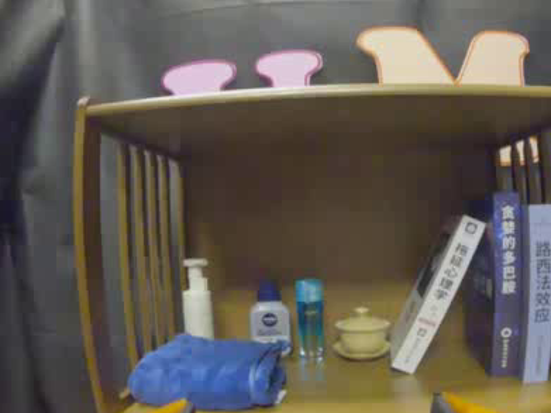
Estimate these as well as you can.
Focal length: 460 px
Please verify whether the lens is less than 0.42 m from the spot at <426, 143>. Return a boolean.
false
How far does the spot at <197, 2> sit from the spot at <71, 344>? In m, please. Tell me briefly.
roughly 0.950 m
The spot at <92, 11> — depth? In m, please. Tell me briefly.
Maybe 0.993 m.
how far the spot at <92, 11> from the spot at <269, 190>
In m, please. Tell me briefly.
Estimated: 0.701 m.
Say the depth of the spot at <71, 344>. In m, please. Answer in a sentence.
Its depth is about 0.920 m.
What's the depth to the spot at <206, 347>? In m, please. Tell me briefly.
Maybe 0.631 m.
